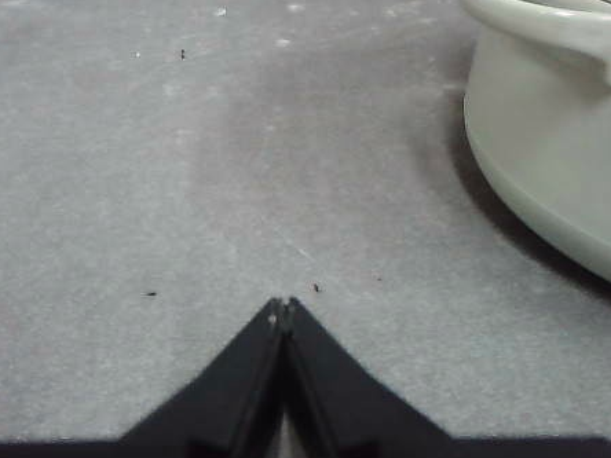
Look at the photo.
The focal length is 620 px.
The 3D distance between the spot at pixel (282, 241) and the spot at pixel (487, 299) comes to 94mm.
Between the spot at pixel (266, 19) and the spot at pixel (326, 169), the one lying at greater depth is the spot at pixel (266, 19).
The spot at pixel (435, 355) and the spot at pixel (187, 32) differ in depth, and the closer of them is the spot at pixel (435, 355).
